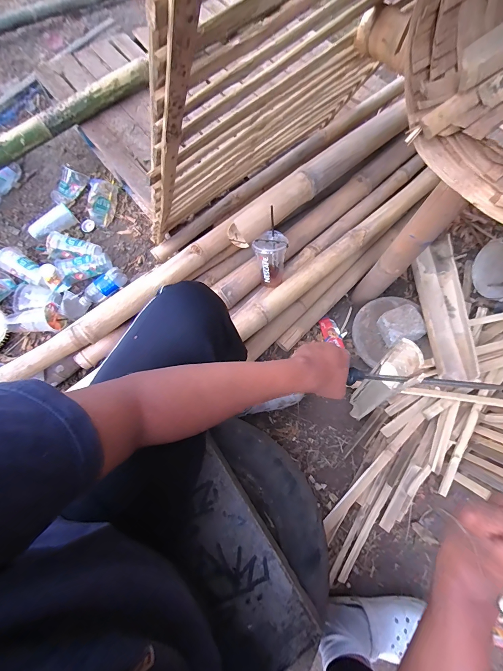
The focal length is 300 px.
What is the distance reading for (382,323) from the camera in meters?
0.87

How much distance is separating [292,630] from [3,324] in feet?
3.35

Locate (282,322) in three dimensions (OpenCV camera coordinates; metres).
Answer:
(0.093, -0.039, 0.879)

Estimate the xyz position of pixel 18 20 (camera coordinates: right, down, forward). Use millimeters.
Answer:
(-1114, -1506, 1421)

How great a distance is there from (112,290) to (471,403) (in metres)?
1.12

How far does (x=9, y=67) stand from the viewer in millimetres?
1430

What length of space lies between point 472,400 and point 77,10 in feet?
8.28

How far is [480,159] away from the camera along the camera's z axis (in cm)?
35.1

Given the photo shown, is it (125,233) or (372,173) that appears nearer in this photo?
(372,173)

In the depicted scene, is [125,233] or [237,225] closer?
[237,225]

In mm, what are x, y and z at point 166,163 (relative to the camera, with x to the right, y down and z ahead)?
(-119, -239, 414)

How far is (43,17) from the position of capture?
1490mm

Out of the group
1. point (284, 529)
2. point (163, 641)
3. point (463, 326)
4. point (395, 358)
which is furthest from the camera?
point (463, 326)

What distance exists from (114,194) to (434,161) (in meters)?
1.11

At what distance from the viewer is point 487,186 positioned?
0.34 meters

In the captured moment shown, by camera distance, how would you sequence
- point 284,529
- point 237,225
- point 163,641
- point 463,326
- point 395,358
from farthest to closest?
point 463,326, point 237,225, point 284,529, point 395,358, point 163,641

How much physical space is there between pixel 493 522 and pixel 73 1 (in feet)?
8.47

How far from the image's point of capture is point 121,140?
105.0 centimetres

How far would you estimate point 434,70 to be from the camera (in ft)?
1.08

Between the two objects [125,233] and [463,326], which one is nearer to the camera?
[463,326]

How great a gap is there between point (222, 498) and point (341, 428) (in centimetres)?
43.8

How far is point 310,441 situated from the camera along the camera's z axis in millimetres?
852

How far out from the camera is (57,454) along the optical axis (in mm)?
219
